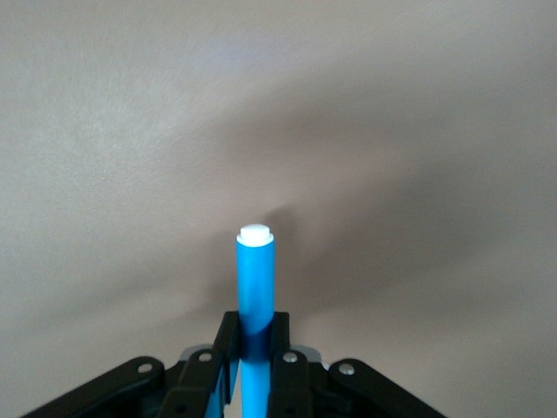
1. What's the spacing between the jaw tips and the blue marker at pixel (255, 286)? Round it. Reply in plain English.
Right now, the blue marker at pixel (255, 286) is 4 centimetres from the gripper tips.
